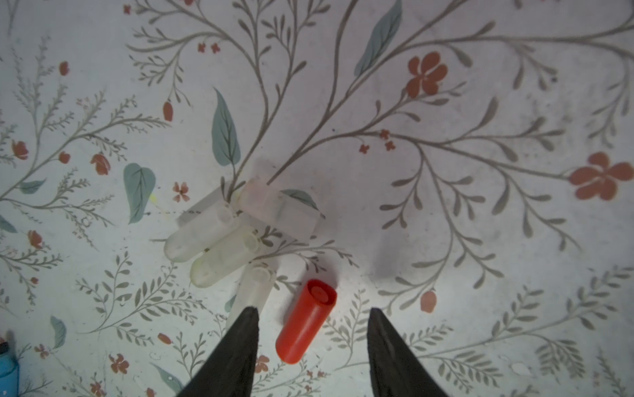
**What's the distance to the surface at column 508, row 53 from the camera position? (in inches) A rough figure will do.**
About 3 in.

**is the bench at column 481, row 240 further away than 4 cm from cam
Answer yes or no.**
Yes.

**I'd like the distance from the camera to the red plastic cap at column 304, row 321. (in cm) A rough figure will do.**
About 11 cm.

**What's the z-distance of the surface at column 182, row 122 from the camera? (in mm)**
About 109 mm.

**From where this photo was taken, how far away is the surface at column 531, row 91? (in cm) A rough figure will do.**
About 8 cm.

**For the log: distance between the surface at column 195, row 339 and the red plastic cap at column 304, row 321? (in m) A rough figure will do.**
About 0.08 m.

